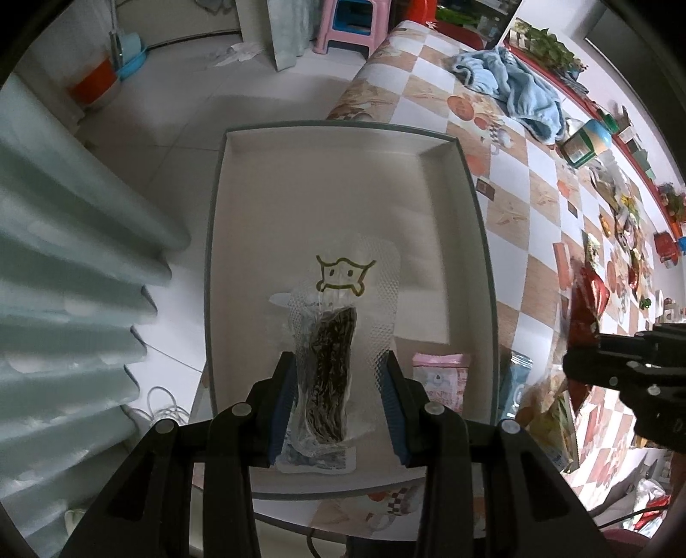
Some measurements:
[INFO] the spot at pixel <538, 354> observed depth (cm): 21.1
[INFO] depth diff the spot at pixel <467, 122> - the spot at pixel <355, 501> (cm): 7.4
[INFO] sensor-to-spot at pixel <256, 208> distance (cm): 20.1
